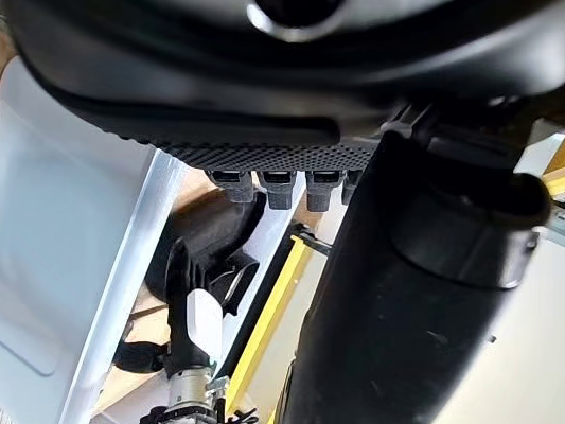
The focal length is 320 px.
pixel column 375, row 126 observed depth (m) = 0.066
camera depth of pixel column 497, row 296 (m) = 0.058
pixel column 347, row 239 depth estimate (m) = 0.072
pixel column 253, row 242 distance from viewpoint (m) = 0.619
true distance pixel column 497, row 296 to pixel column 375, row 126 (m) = 0.041
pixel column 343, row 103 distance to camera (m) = 0.062
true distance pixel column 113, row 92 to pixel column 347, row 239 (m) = 0.055
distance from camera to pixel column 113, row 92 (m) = 0.066
